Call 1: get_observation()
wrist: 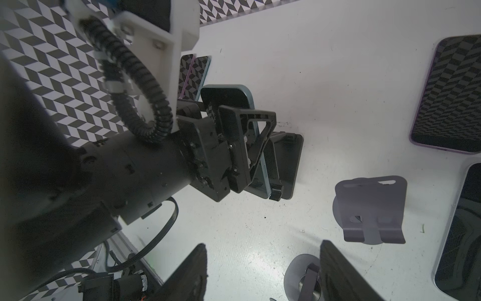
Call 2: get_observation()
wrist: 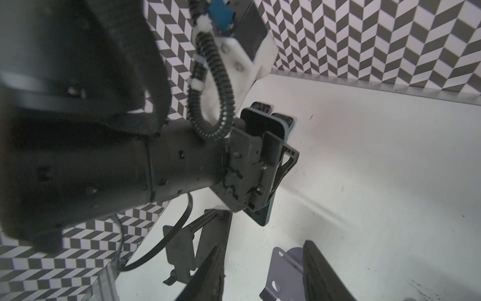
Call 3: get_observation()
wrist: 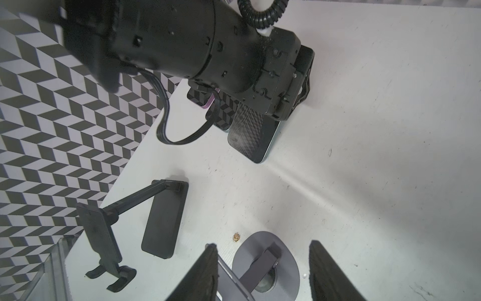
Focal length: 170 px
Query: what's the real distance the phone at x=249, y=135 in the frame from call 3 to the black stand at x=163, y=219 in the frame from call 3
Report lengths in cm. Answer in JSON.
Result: {"value_cm": 19}
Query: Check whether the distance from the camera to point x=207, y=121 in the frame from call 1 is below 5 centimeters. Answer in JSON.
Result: {"value": false}
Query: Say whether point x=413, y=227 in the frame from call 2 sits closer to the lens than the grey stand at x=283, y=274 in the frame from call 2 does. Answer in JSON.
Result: {"value": false}
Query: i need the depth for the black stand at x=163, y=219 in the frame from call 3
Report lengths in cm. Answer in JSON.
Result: {"value_cm": 28}
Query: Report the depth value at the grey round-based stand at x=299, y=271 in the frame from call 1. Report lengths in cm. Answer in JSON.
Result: {"value_cm": 27}
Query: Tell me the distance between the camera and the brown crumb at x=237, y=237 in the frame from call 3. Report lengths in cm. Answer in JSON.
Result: {"value_cm": 23}
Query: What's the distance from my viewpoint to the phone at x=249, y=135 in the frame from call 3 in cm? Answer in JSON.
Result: {"value_cm": 26}
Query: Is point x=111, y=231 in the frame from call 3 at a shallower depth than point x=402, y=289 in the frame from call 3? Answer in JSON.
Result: {"value": false}
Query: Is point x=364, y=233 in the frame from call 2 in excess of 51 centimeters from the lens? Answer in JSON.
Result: {"value": false}
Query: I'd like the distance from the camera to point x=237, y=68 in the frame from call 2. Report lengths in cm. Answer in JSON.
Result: {"value_cm": 13}
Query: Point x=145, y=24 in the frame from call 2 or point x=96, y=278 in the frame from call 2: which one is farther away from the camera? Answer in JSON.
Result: {"value": "point x=96, y=278 in the frame from call 2"}
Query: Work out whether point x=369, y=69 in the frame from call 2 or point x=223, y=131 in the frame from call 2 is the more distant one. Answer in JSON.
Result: {"value": "point x=369, y=69 in the frame from call 2"}
